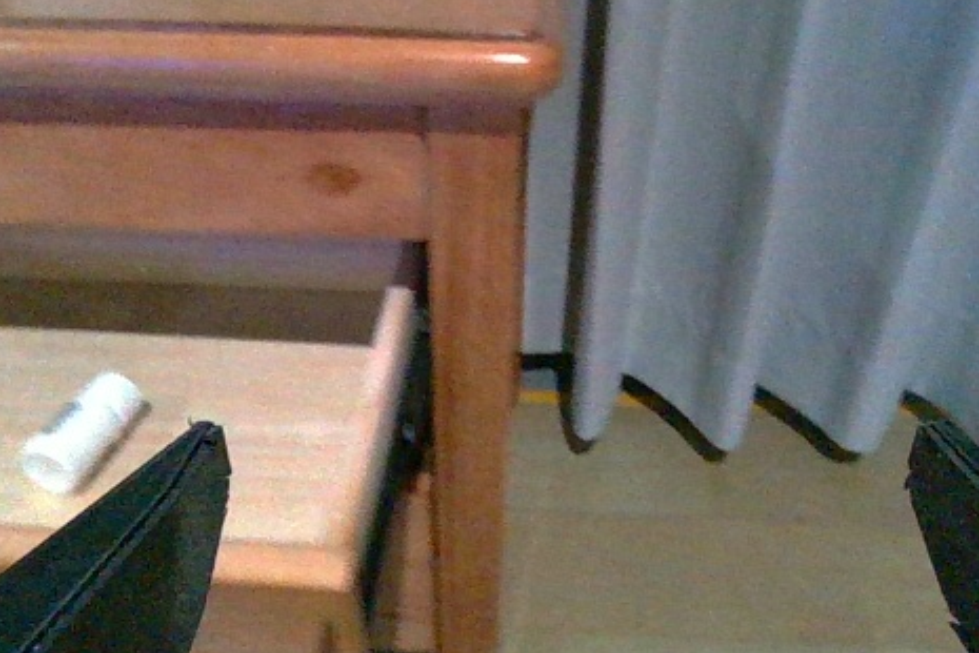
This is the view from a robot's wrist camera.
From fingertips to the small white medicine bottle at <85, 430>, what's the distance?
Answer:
Around 34.7 cm
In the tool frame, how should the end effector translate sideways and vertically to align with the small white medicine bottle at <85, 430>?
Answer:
19.7 cm left, 18.7 cm down
